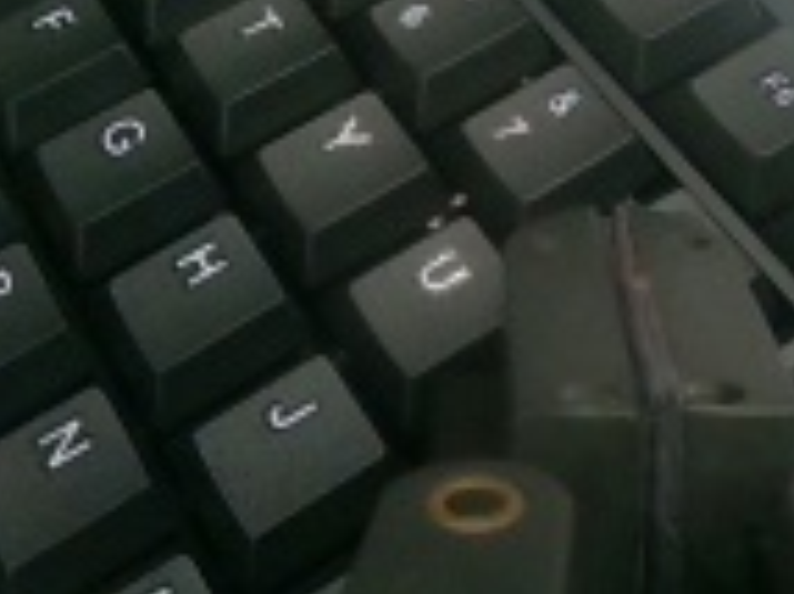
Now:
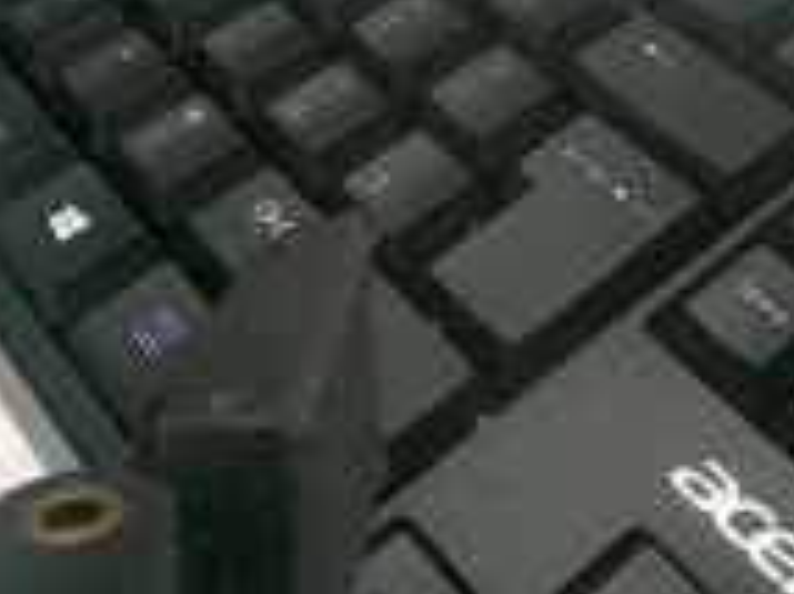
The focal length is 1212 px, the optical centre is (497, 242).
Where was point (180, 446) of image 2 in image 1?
on the gripper
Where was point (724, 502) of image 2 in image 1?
out of view
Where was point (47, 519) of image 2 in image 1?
on the gripper
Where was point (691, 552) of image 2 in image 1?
out of view
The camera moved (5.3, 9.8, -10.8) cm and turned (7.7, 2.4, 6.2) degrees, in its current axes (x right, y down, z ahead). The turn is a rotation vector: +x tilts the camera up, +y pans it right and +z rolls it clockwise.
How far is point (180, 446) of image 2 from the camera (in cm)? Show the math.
In image 1: it moves with the camera, so can't triangulate
Depth by eye ~ 7.2 cm
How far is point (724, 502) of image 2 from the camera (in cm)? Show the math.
In image 1: out of view, so can't triangulate
Depth by eye ~ 13.6 cm
